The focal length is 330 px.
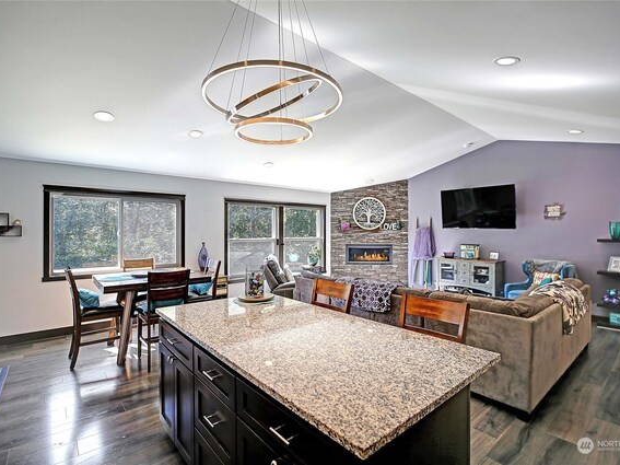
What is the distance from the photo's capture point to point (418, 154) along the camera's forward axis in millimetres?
6029

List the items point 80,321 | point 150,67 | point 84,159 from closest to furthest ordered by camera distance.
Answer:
point 150,67
point 80,321
point 84,159

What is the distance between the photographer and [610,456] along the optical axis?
207 cm

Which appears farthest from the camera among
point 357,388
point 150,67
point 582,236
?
point 582,236

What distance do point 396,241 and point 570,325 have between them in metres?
4.71

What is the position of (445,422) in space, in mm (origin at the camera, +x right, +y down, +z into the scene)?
(479, 672, 1180)

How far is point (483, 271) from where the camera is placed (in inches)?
237

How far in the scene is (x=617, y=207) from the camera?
501 centimetres

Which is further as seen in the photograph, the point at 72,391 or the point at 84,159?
the point at 84,159

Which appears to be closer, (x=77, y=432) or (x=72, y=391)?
(x=77, y=432)

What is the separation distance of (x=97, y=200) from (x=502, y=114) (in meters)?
5.66

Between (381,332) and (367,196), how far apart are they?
6370mm

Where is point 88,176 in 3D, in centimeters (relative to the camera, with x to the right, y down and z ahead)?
(-316, -79, 473)

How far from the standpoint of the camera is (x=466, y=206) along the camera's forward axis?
6.39 m

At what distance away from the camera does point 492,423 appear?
2429mm

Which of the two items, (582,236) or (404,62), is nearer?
(404,62)

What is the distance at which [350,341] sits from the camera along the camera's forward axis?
5.11 feet

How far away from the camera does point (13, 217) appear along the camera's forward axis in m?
4.19

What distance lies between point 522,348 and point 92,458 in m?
3.01

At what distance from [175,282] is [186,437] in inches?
74.5

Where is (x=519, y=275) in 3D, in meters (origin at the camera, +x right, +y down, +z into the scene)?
(3.76, 0.76, 5.99)

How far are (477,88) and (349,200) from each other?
4808 mm

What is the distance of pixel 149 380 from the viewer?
3.14 metres
